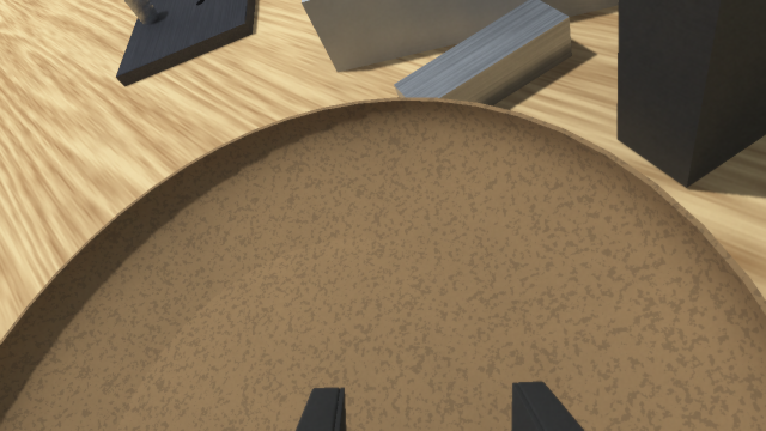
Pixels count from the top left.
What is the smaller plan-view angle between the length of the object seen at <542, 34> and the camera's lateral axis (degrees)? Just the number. 26
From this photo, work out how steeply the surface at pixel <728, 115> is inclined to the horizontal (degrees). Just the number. 90
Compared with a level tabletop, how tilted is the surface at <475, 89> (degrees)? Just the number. 90
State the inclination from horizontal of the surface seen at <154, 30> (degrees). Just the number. 0
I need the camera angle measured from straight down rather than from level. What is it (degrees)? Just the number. 41
